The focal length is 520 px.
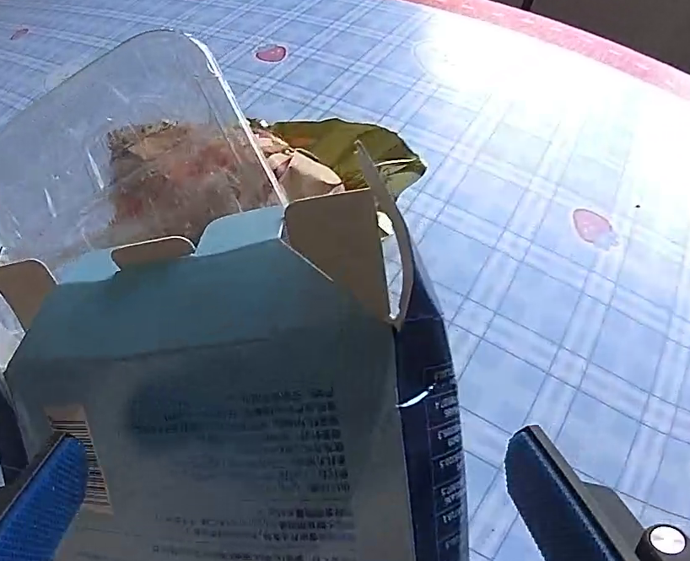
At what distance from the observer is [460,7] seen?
41.8cm

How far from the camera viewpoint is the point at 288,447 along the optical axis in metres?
0.106

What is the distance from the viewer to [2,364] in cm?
12.8

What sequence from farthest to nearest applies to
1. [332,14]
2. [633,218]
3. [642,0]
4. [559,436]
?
[642,0]
[332,14]
[633,218]
[559,436]

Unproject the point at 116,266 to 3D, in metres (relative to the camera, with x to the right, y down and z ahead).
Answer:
(-0.058, -0.004, 0.124)

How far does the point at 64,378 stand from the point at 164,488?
3.9 cm

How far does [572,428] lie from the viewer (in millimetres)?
205

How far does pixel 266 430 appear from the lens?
0.352 ft

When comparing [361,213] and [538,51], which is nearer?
[361,213]

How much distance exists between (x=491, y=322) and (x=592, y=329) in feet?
0.171

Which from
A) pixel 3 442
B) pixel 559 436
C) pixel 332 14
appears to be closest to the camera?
pixel 3 442

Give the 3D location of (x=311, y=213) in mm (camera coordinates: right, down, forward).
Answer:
(-7, -15, 113)

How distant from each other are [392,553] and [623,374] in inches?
6.65

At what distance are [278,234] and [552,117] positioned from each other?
27.8 centimetres

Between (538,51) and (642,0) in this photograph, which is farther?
(642,0)

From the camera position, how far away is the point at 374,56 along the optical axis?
1.217ft

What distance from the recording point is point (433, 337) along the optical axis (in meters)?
0.105

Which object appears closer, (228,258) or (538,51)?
(228,258)

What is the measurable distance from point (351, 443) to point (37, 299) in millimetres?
94

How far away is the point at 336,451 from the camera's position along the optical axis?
10.3 cm

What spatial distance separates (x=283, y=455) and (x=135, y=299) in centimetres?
5.2

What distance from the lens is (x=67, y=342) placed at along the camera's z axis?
12.0 cm

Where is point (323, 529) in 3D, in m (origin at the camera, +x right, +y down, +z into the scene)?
(-0.004, 0.054, 0.104)
